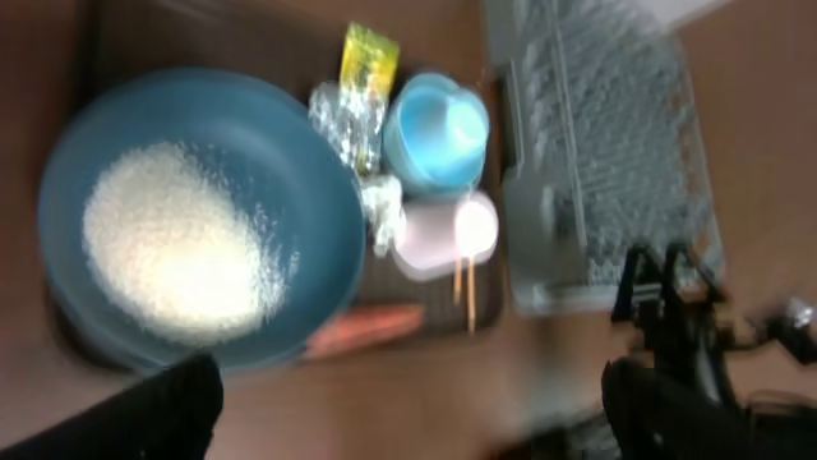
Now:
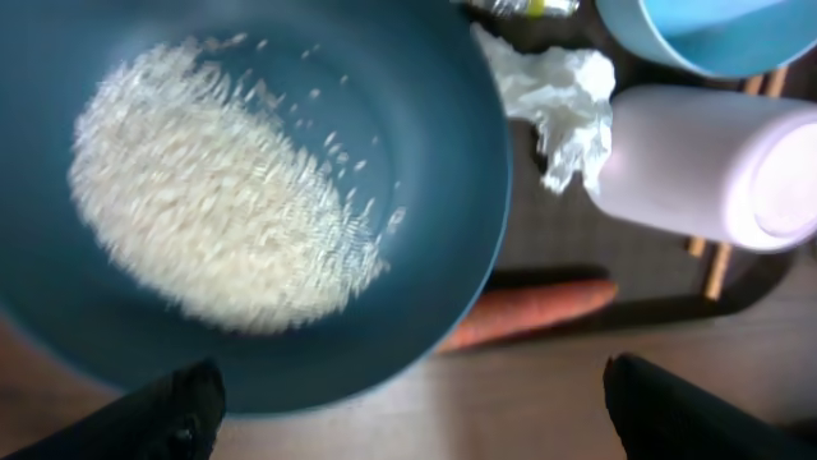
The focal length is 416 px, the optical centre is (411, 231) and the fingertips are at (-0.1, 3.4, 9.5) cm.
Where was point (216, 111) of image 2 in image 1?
[192, 181]
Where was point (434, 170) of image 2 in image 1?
[318, 228]
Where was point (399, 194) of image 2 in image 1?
[296, 244]
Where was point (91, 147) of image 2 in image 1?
[107, 189]
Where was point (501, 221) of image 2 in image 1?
[357, 267]
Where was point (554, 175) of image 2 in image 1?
[379, 246]
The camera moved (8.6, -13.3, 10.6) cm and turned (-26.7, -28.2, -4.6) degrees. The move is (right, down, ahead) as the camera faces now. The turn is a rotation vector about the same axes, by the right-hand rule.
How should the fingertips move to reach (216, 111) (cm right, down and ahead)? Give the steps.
In image 1: (192, 181)
Lens distortion: small
Without the rotation = (192, 181) rotated by (26.7, 28.2, 4.6) degrees = (413, -37)
Shift in x = 413 - 216 = 197 px
Pixels from centre = 413 - 411 = 2 px
Depth = (focal length * move right - pixels from centre * move ahead) / shift = (416 * 8.6 - 2 * 10.6) / 197 = (3577.6 - 21.2) / 197 = 3556.4 / 197 = 18.1 cm
Right of the camera = (x - centre x) * depth / focal length = (216 - 411) * 18.1 / 416 = -8.5 cm
Down from the camera = (y - centre y) * depth / focal length = (111 - 231) * 18.1 / 416 = -5.2 cm
Offset = (right, down, depth) - fingertips = (-8.5, -5.2, 18.1) - (-0.1, 3.4, 9.5) = (-8.4, -8.6, 8.6) cm
Between the fingers? no
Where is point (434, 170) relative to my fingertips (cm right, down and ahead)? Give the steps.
In image 1: (318, 228)
Lens distortion: small
Without the rotation = (318, 228) rotated by (26.7, 28.2, 4.6) degrees = (542, 12)
Shift in y = 12 - 170 = -158 px
Pixels from centre = 12 - 231 = -219 px
Depth = (focal length * move down - pixels from centre * move ahead) / shift = (416 * (-13.3) - (-219) * 10.6) / (-158) = (-5532.8 - (-2321.4)) / (-158) = -3211.4 / (-158) = 20.3 cm
Right of the camera = (x - centre x) * depth / focal length = (434 - 411) * 20.3 / 416 = 1.1 cm
Down from the camera = (y - centre y) * depth / focal length = (170 - 231) * 20.3 / 416 = -3.0 cm
Offset = (right, down, depth) - fingertips = (1.1, -3.0, 20.3) - (-0.1, 3.4, 9.5) = (1.2, -6.4, 10.8) cm
Between the fingers? no
